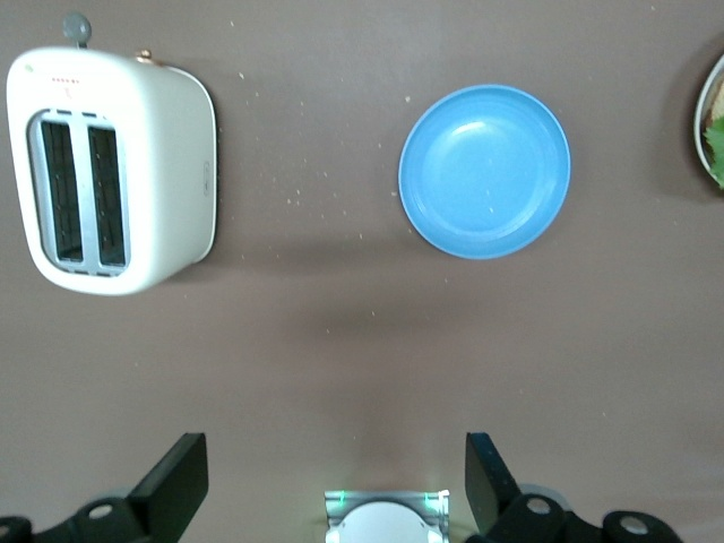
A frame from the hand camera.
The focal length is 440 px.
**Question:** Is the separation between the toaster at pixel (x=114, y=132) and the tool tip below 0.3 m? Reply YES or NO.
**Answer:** NO

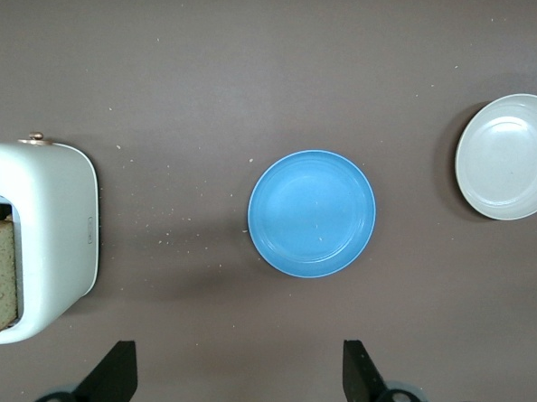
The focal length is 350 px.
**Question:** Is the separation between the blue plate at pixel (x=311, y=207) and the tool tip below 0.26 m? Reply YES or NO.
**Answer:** NO

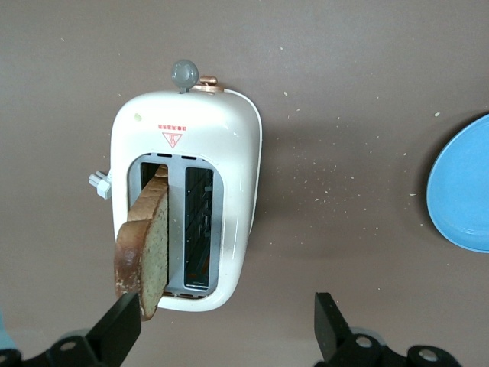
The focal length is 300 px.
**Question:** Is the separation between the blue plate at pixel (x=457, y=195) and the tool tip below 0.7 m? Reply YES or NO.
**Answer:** YES

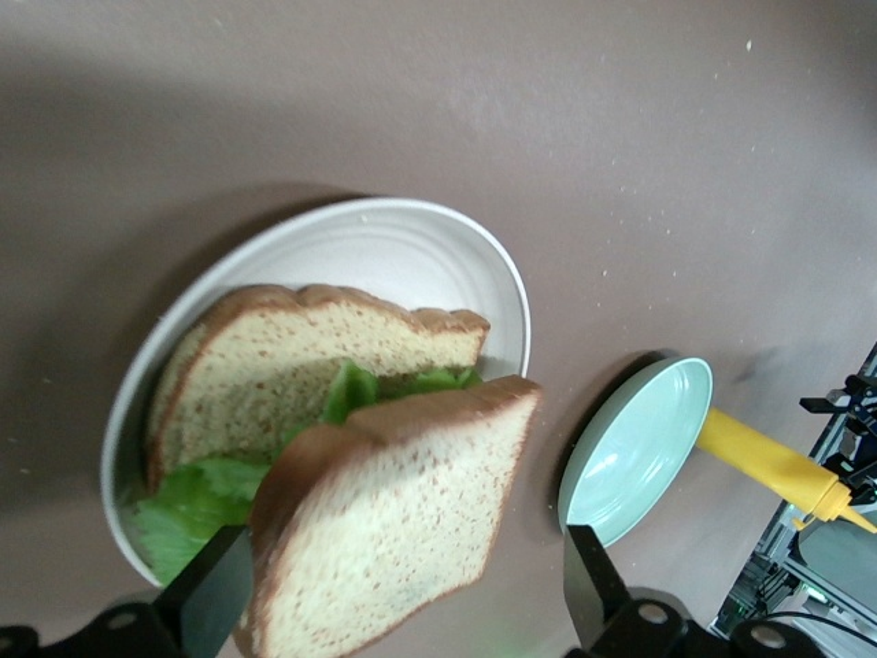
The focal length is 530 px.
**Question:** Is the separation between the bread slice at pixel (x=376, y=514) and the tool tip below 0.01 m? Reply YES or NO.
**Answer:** NO

